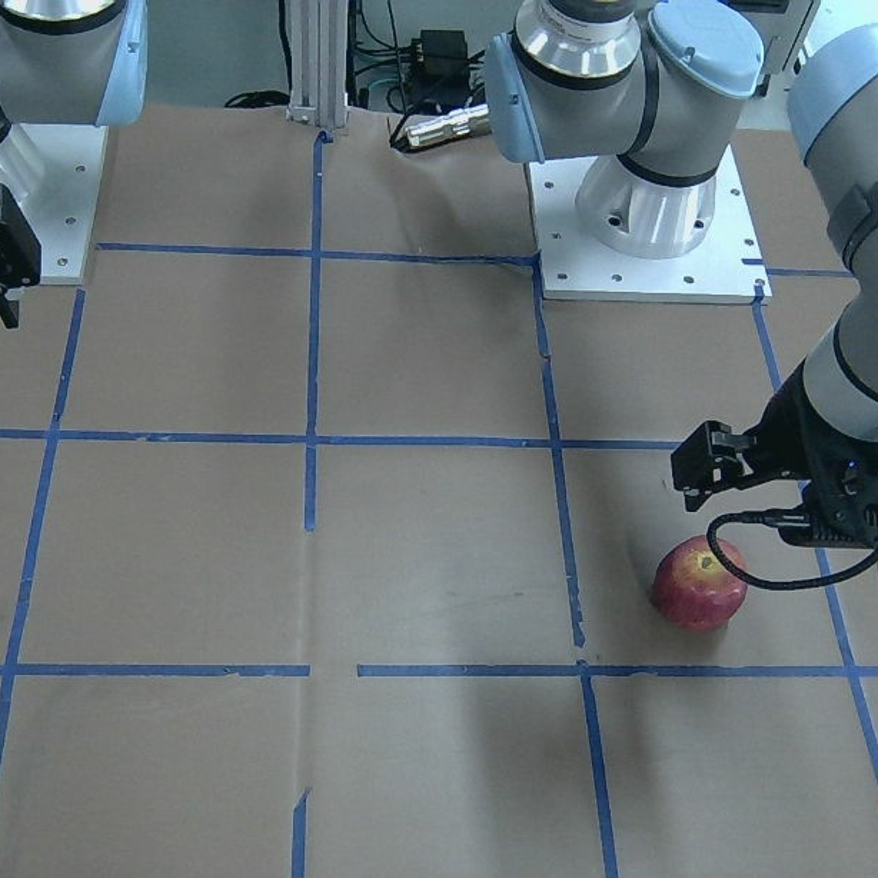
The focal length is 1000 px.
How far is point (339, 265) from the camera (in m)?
1.086
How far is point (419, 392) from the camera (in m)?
1.004
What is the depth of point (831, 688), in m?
0.866
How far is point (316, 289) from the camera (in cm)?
106.6
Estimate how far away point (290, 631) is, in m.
0.867
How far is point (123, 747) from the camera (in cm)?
81.3
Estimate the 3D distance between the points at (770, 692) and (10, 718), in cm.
64.4
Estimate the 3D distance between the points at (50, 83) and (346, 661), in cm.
59.8
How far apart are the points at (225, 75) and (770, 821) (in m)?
2.047
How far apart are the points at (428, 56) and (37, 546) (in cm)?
176.4
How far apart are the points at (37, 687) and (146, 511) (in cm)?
18.9
